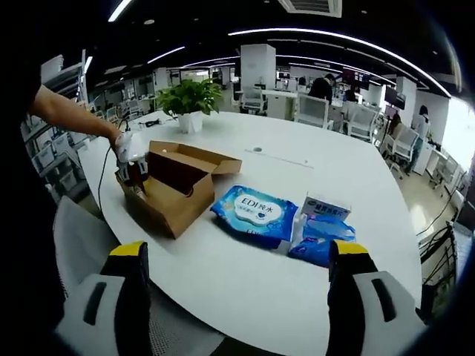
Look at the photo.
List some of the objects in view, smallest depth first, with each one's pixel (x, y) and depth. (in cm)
blue plastic package: [319, 231]; 26.5 cm
blue plastic package: [266, 220]; 31.1 cm
small white box: [313, 204]; 33.1 cm
brown cardboard box: [179, 187]; 46.4 cm
green potted plant: [188, 100]; 70.4 cm
white office chair: [361, 120]; 171.5 cm
white office chair: [312, 110]; 182.0 cm
white office chair: [252, 99]; 322.8 cm
white office chair: [112, 115]; 388.6 cm
white office chair: [134, 111]; 481.2 cm

